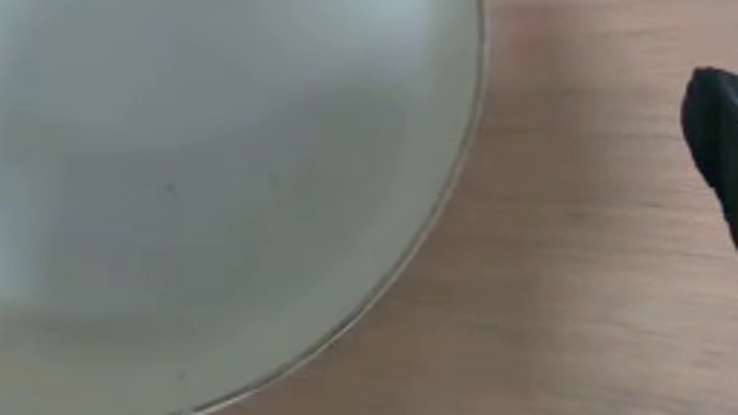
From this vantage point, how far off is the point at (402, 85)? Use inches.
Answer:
7.7 in.
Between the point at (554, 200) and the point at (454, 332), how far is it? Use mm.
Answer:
32 mm.
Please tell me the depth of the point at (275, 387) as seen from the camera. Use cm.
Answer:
17.9 cm.
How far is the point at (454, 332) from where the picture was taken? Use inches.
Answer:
7.1 in.
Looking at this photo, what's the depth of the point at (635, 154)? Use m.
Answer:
0.188 m.
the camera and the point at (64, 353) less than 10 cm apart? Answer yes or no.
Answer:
No.
